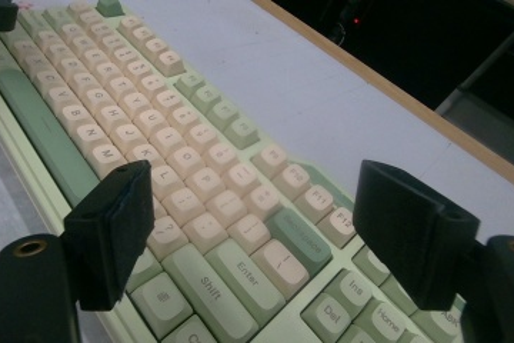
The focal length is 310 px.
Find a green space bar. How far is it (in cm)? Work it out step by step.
Pixel: (74, 177)
Opposite edges: (32, 142), (59, 124)
Apparent span = √((59 - 32)² + (142 - 124)²) = 32 px
Physical span ≈ 1.7 cm
Depth = focal length · physical span / apparent span = 310 · 1.7 / 32 = 16.5 cm
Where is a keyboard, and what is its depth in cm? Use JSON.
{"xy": [257, 270], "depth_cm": 14.8}
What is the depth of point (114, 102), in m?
0.202
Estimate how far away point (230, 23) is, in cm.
40.2
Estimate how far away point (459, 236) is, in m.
0.068
